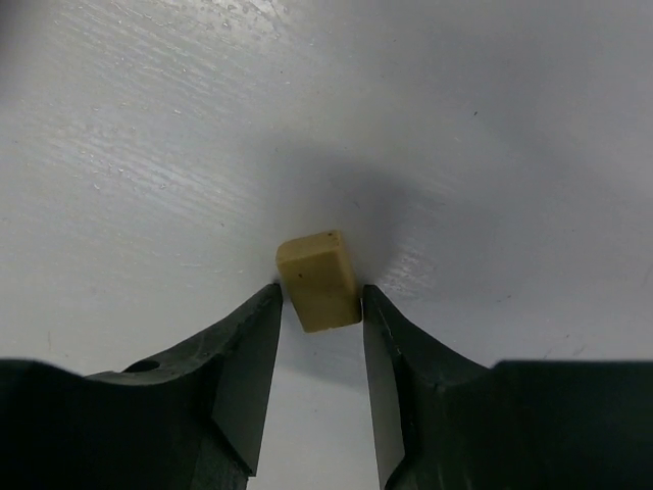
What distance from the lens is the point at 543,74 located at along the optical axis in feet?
0.363

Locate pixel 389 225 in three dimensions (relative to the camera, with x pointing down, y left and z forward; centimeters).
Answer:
(-0.6, -1.8, 13.5)

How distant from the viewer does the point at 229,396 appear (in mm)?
80

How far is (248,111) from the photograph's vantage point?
0.116 meters

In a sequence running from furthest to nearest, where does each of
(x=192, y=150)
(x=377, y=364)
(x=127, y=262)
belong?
(x=127, y=262)
(x=192, y=150)
(x=377, y=364)

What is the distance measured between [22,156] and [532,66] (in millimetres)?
153

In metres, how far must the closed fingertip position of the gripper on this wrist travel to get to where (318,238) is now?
0.025

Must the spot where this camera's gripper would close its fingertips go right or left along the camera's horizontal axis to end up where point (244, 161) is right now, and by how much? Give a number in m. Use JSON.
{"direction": "left", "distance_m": 0.022}

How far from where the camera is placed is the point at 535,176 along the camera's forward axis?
0.126 m

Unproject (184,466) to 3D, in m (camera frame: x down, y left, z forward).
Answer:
(0.036, 0.024, 0.064)

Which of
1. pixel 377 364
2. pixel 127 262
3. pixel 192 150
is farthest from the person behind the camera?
pixel 127 262

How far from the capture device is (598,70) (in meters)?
0.110

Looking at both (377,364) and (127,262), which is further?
(127,262)

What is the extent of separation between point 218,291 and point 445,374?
0.330 feet

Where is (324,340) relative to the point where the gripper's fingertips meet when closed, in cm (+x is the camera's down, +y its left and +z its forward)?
(2.0, -0.2, 1.2)

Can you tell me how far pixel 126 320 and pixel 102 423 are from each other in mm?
125

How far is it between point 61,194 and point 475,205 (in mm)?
135

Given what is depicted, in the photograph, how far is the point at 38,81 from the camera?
11.1 centimetres

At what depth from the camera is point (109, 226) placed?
13.4 cm

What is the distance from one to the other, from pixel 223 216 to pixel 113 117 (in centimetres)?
4.3

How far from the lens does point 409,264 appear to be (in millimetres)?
142

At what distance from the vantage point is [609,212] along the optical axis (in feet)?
0.434

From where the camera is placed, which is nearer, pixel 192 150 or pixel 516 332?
pixel 192 150

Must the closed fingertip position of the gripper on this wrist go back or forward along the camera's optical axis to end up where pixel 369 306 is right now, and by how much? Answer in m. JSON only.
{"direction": "back", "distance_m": 0.029}

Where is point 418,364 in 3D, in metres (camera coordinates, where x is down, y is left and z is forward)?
(0.023, -0.016, 0.075)

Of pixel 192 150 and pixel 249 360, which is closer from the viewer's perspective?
pixel 249 360

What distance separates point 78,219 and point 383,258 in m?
0.104
